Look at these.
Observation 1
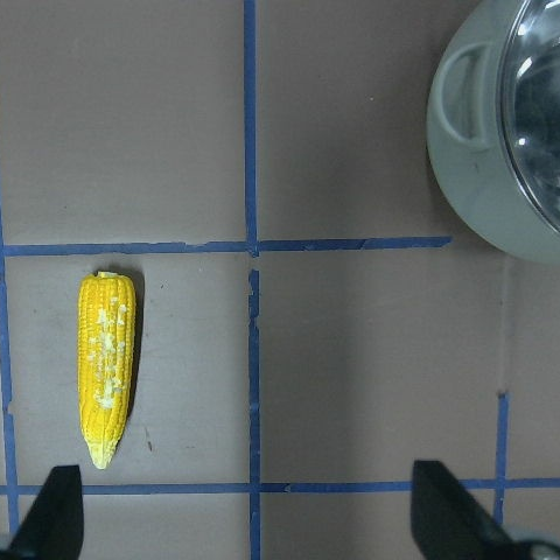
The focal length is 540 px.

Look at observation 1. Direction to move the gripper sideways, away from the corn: right.
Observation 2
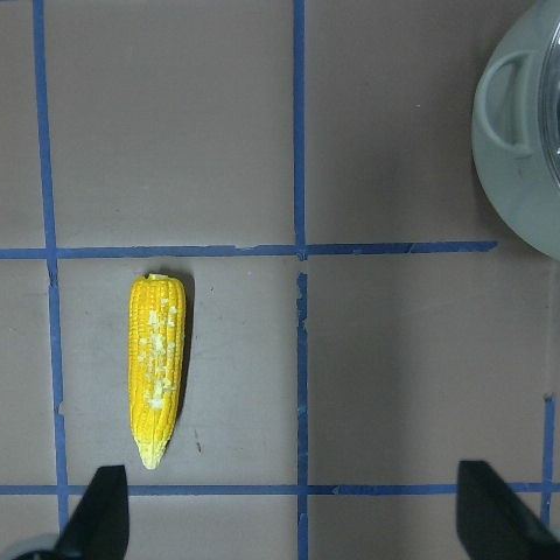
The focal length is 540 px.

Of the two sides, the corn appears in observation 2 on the left.
